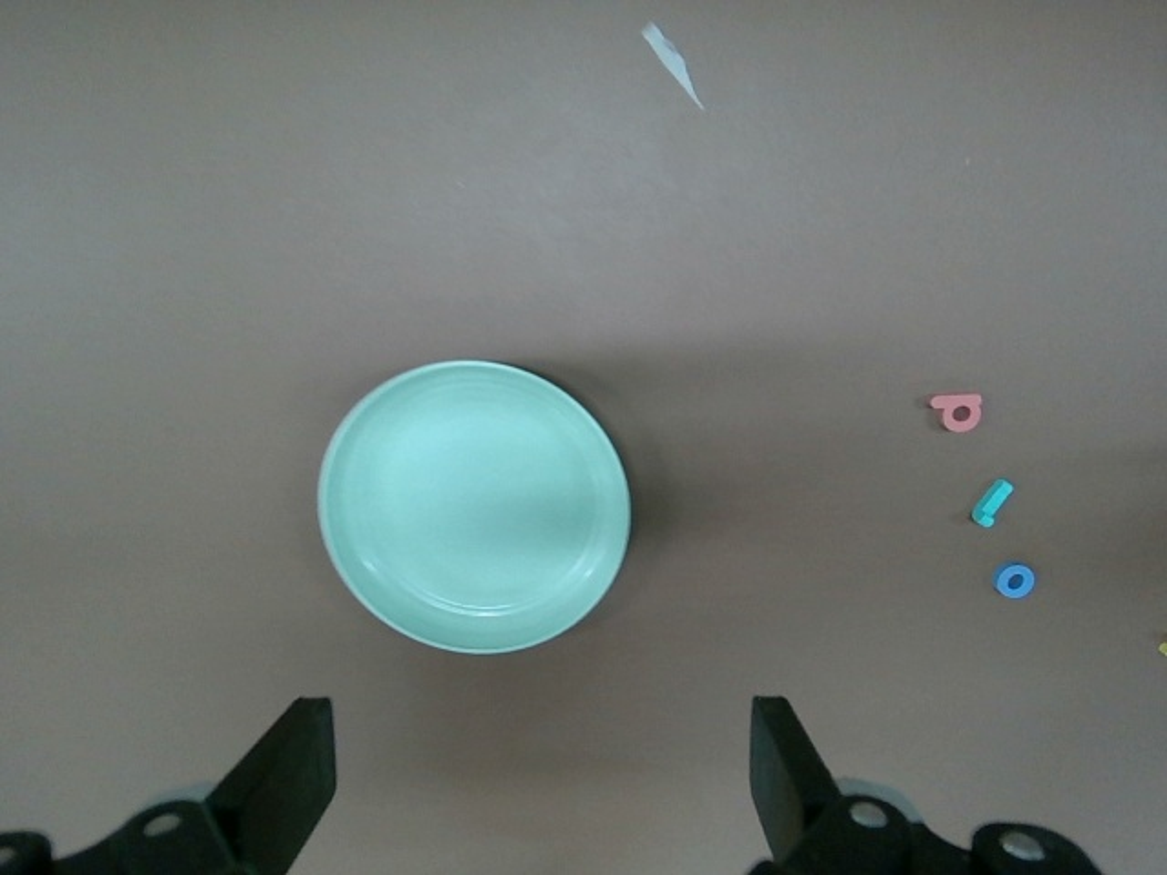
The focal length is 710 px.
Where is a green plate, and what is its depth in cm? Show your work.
Location: (476, 505)
Edges: (320, 506), (629, 506)
Span in the image = 629 - 320 = 309 px
True span ≈ 19.9 cm
Distance = focal length × true span / span in the image = 710 × 19.9 / 309 = 45.7 cm
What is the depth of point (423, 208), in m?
0.429
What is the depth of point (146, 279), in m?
0.443
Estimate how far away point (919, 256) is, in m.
0.431
